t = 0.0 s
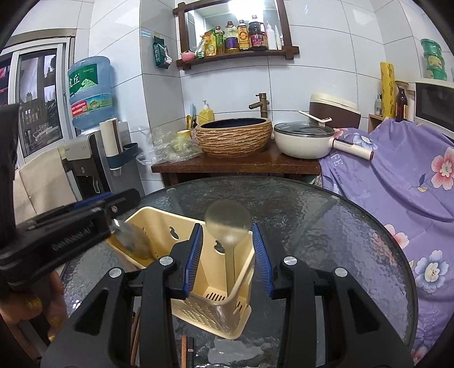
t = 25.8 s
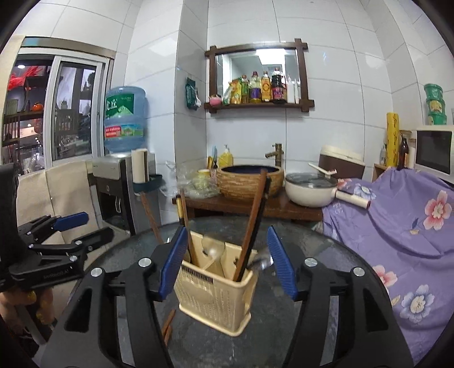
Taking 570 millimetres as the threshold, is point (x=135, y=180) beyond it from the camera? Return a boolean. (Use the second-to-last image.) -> true
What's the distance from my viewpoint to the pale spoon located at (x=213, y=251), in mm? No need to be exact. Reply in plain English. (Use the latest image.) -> About 246 millimetres.
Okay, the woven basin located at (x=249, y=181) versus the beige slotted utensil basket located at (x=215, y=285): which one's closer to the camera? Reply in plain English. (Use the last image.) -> The beige slotted utensil basket is closer.
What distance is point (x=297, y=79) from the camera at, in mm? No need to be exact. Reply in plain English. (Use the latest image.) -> 996 millimetres, roughly.
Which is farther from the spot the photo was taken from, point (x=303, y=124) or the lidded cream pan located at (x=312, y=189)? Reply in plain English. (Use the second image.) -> Point (x=303, y=124) is deeper.
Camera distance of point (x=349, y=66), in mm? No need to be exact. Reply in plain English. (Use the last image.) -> Roughly 812 millimetres from the viewpoint.
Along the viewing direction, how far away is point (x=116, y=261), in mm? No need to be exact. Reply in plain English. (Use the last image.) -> Somewhere near 393 millimetres.
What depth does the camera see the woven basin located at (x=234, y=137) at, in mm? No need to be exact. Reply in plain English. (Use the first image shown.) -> I'd say 707 millimetres.
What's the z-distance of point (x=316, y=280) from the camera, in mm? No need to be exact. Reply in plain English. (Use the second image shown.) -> That's 61 millimetres.
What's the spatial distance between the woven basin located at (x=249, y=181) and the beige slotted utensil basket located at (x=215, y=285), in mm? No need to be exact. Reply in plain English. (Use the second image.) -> ~658 millimetres
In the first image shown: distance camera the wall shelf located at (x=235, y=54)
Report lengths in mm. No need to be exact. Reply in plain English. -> Depth: 815 millimetres.
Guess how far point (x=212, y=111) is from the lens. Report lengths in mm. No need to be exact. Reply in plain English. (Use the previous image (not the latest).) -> Somewhere near 1071 millimetres.
